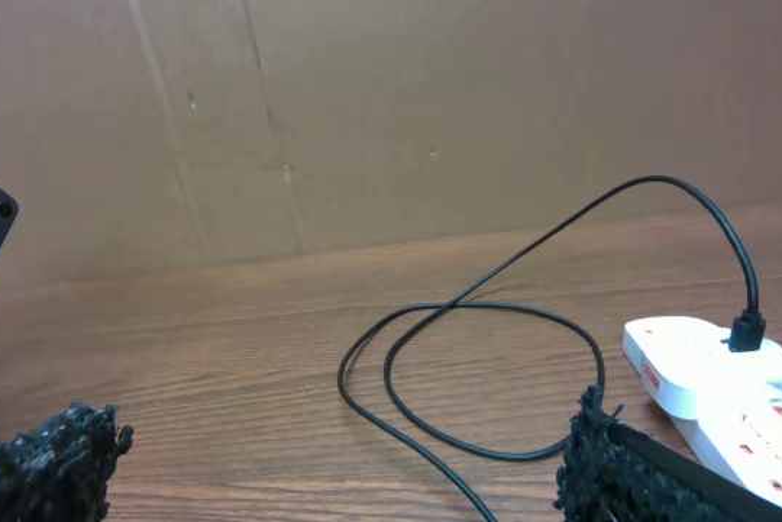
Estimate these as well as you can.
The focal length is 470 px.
Q: How far must I push the gripper forward so the fingertips line up with the plug, in centimeters? No need to be exact.
A: 15
Q: How far must I push the gripper forward so the fingertips line up with the white adapter @ column 723, row 390, in centimeters? No need to be exact.
A: 14
Q: is the plug more right than the gripper fingers
Return a boolean.
A: True
Q: I need to center on the white adapter @ column 723, row 390. Shift left or right?
A: right
